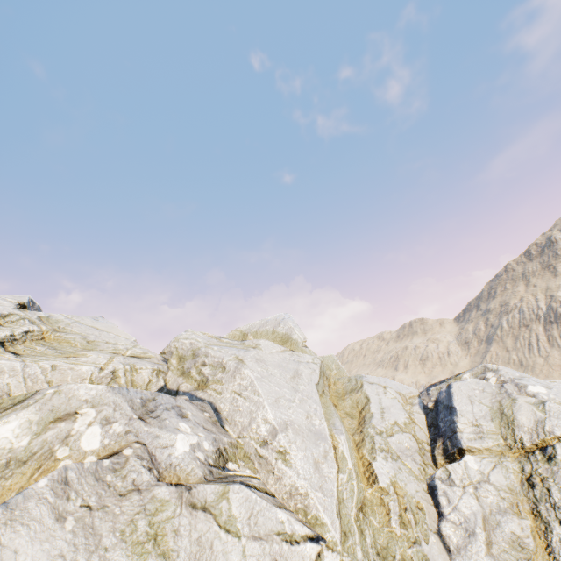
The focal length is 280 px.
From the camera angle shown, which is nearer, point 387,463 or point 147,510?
point 147,510

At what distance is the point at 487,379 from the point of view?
11922 mm

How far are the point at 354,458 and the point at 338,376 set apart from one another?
9906 millimetres

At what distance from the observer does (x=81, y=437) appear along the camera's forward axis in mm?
7117

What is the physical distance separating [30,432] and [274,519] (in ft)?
20.9

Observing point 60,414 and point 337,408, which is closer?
point 60,414

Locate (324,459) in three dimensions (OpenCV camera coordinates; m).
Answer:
(1.31, 5.31, 8.30)

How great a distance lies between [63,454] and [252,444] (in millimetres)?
4769

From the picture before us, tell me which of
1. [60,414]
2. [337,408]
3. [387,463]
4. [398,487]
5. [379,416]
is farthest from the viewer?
[337,408]

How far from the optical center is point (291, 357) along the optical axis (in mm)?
12758

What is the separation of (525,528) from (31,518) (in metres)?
11.4

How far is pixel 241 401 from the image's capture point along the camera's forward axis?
9.66 meters

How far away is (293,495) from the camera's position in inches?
284

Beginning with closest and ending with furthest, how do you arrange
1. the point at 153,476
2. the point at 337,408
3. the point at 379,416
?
1. the point at 153,476
2. the point at 379,416
3. the point at 337,408

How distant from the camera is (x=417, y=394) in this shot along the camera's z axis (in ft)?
46.5

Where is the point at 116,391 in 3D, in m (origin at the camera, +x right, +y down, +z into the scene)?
(-4.82, 3.25, 8.23)

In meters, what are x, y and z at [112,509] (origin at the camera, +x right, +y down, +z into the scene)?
(-3.59, 4.90, 6.00)

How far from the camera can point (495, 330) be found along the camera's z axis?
234 feet

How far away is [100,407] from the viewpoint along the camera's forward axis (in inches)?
307

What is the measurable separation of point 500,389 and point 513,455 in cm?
262

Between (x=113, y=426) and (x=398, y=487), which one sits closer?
(x=113, y=426)

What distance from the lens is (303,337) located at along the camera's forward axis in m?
14.7

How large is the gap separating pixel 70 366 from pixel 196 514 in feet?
21.6
